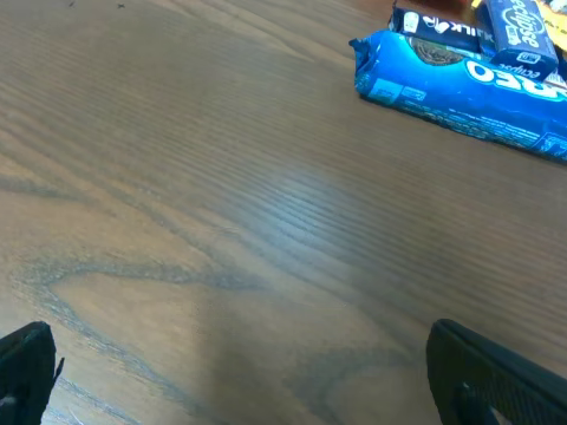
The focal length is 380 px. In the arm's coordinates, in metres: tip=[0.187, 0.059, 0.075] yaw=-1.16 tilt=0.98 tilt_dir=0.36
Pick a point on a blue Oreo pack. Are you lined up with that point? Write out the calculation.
Blue Oreo pack: at (502, 108)
Where the gripper would land, going straight down: (219, 393)
Error right in the image: about 0.171 m
Error up in the image: about 0.161 m
Image right, in the arm's axes = (cos(yaw), sin(yaw)) = (cos(-1.16), sin(-1.16)) = (0.399, -0.917)
Image up, in the arm's axes = (-sin(yaw), cos(yaw)) = (0.917, 0.399)
Move = error right * image right + error up * image up = 0.171 * (0.399, -0.917) + 0.161 * (0.917, 0.399) = (0.216, -0.093) m
New position = tip + move = (0.187, 0.059) + (0.216, -0.093) = (0.403, -0.034) m
Distance to move = sqrt(0.216^2 + (-0.093)^2) = 0.235 m
Lined up (within 0.02 m)? 0.235 >= 0.02, so no
